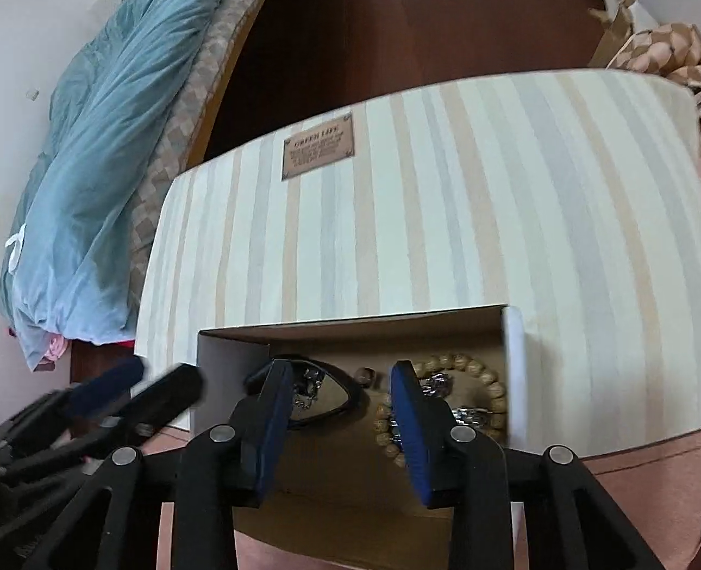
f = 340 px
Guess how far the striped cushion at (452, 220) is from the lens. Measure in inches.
8.2 inches
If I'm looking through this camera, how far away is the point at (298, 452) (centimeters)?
21.7 centimeters
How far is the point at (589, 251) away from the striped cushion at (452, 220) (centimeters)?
9.1 centimeters
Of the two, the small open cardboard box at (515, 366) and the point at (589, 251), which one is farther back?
the point at (589, 251)
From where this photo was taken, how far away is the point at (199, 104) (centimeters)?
51.7 centimeters
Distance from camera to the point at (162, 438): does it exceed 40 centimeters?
no
